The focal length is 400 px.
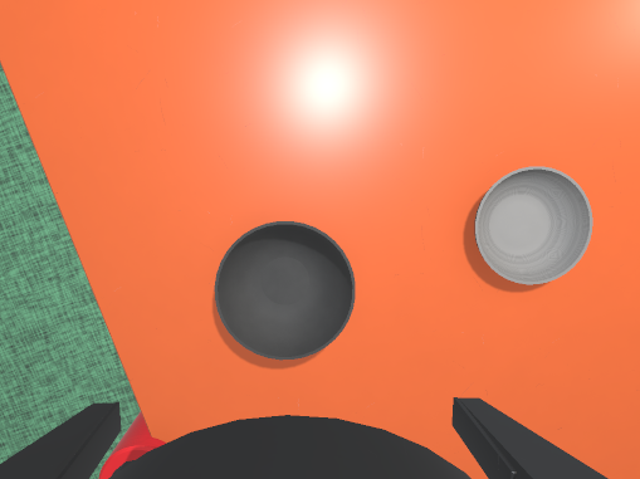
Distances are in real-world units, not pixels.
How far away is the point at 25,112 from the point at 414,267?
44.5cm

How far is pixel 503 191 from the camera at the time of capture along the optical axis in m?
0.445

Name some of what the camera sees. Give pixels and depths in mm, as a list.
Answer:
- bowl (284, 291): 437 mm

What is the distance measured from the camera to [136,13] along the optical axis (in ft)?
1.320

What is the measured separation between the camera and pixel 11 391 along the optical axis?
3.988 feet

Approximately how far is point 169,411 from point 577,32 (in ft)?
1.976

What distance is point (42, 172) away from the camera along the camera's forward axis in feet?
3.832

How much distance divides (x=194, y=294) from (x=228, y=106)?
0.206 metres

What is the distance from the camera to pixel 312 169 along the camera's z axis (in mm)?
433

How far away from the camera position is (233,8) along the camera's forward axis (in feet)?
1.348

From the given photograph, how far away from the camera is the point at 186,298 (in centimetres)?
43.2

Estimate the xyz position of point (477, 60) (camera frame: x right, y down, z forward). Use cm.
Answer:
(16.4, -18.8, 43.9)

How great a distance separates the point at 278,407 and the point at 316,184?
0.253 m

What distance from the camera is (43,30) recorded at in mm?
395

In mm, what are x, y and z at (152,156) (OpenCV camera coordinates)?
(-179, -88, 416)
